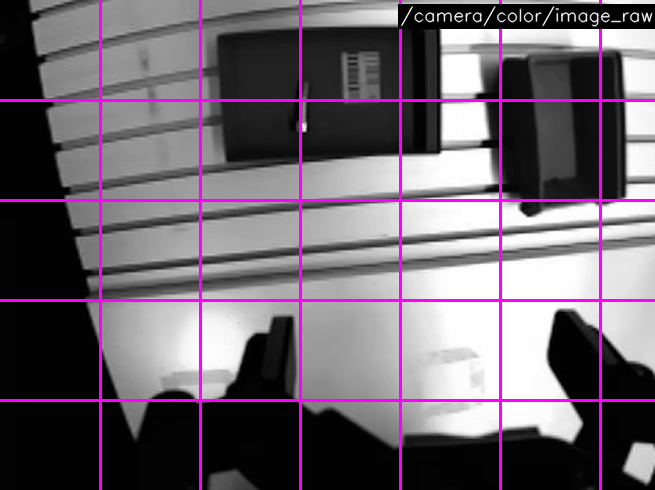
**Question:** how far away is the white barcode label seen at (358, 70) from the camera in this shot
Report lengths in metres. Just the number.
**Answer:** 0.490

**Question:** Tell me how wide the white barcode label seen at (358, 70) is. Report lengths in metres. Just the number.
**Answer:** 0.036

